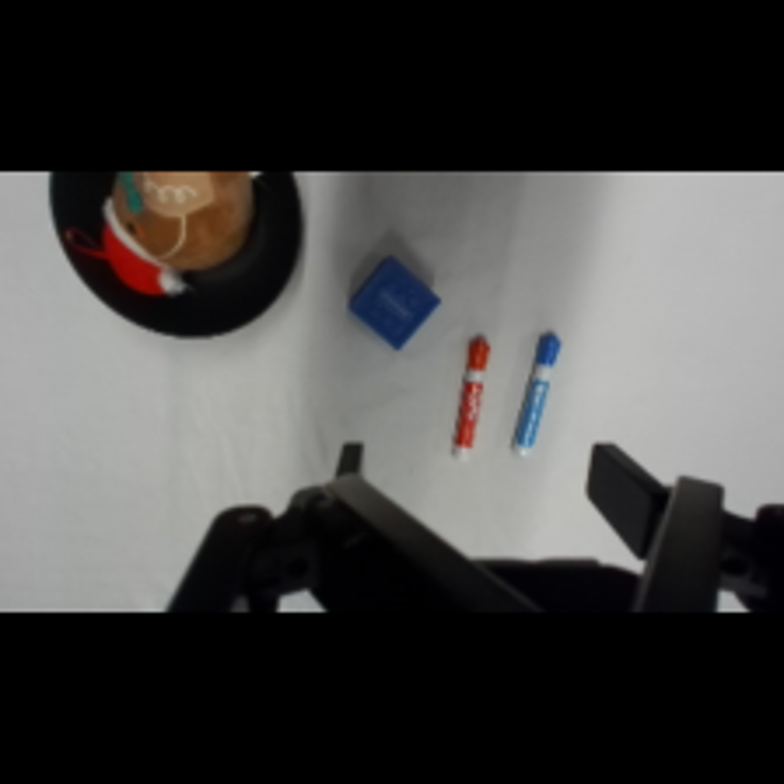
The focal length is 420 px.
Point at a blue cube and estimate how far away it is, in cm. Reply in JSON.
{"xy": [393, 302], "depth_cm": 35.1}
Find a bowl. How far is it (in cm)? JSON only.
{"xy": [194, 309], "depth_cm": 35.5}
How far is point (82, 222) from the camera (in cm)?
32.1
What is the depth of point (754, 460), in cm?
48.3
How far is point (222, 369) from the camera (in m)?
0.40
